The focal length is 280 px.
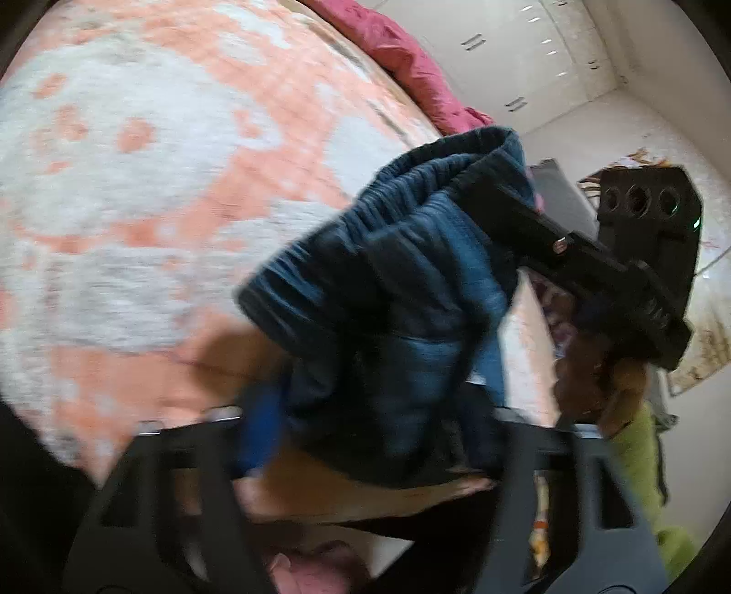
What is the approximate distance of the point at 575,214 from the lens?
1.56 meters

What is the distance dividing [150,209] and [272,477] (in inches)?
5.78

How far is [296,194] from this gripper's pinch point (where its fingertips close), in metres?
0.13

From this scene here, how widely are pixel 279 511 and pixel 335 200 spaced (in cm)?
22.4

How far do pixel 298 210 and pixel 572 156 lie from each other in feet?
9.57

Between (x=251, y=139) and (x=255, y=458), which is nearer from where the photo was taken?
(x=255, y=458)

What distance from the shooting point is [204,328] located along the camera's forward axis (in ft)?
0.37

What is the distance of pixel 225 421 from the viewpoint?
2.64 inches

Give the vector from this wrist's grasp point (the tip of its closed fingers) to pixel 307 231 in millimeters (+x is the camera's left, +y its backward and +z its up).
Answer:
(38, -52, 75)

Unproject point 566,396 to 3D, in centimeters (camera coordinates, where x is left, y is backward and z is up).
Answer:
(-14.9, -15.8, -7.7)

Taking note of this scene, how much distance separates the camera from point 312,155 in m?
0.23

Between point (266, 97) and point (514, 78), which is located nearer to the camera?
point (266, 97)

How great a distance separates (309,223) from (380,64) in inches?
39.10

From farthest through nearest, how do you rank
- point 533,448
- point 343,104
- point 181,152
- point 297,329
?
point 343,104
point 181,152
point 297,329
point 533,448

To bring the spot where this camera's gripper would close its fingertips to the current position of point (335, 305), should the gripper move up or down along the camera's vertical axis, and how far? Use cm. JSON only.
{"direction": "up", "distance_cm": 3.0}

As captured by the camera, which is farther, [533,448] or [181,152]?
[181,152]

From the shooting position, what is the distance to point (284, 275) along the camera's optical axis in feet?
0.30

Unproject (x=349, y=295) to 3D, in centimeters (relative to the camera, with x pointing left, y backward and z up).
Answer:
(0.5, -9.4, -0.1)

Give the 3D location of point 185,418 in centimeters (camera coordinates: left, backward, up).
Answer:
(7.7, -9.4, -5.4)

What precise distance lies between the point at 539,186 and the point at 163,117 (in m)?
2.41

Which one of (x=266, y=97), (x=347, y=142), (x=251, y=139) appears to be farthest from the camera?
(x=347, y=142)

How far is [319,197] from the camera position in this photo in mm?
207

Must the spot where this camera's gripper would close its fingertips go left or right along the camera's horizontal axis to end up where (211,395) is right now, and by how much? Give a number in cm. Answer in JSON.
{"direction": "left", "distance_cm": 6.8}

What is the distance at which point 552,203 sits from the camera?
1.70 m

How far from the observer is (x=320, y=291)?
0.311ft

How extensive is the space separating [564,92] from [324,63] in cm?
322.3

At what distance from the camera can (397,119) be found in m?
0.50
